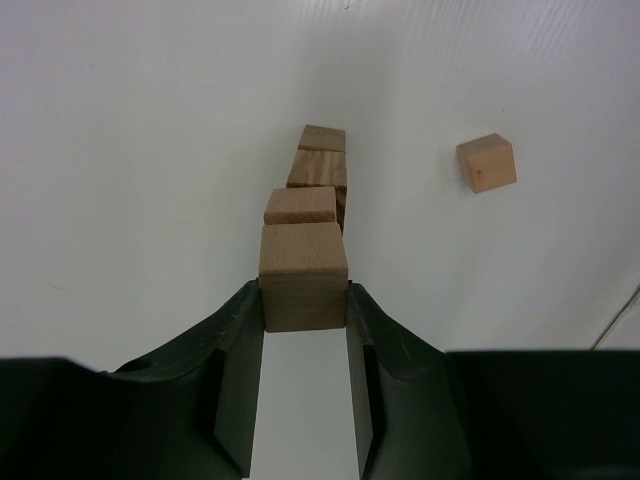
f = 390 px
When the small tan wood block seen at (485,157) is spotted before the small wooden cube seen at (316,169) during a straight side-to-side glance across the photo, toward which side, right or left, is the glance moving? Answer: left
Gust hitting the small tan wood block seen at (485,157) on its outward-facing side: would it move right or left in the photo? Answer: left
